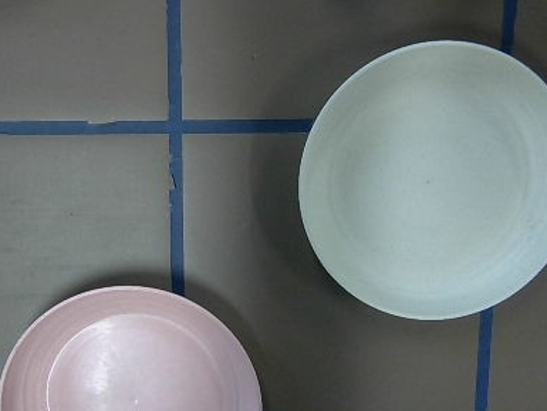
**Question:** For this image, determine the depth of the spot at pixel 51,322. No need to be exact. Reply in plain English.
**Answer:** From where the picture was taken, the spot at pixel 51,322 is about 0.50 m away.

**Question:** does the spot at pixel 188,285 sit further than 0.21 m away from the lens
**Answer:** Yes.

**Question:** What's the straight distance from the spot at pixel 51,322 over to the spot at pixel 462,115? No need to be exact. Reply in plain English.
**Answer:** Going straight from the spot at pixel 51,322 to the spot at pixel 462,115 covers 0.35 m.

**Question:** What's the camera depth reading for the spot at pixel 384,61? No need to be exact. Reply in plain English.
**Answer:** The estimated depth of the spot at pixel 384,61 from the camera is 0.47 m.

